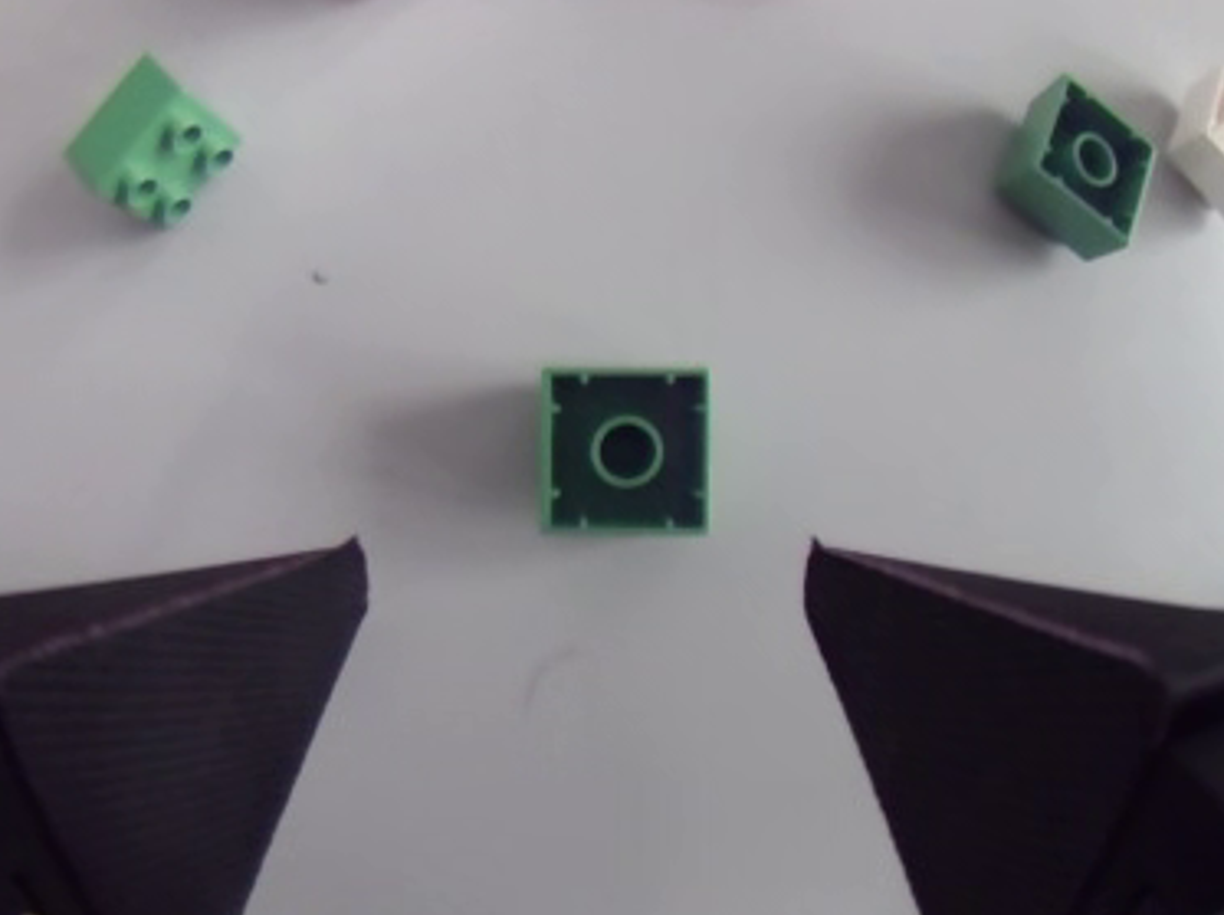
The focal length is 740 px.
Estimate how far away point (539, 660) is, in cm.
15.6
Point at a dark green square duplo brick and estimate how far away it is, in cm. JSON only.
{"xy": [625, 414], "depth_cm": 13.4}
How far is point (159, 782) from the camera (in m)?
0.06
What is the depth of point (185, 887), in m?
0.06
